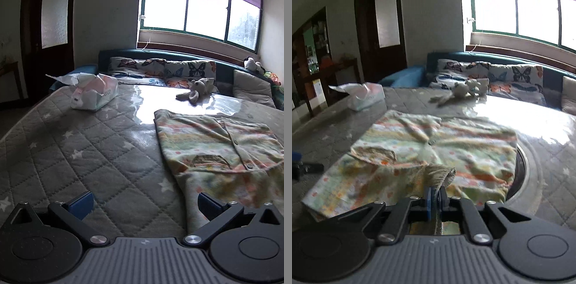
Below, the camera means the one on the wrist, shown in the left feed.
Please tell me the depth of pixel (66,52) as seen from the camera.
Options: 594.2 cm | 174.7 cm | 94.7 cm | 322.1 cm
174.7 cm
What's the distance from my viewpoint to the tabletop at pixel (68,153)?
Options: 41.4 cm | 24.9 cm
24.9 cm
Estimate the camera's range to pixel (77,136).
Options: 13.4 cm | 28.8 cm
28.8 cm
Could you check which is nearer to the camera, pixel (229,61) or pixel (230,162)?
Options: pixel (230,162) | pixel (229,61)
pixel (230,162)
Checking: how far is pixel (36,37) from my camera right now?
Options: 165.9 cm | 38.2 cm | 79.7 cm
165.9 cm
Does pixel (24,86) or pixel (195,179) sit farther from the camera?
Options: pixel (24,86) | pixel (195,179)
pixel (24,86)
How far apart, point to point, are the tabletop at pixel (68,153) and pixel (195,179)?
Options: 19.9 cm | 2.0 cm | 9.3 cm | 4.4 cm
19.9 cm
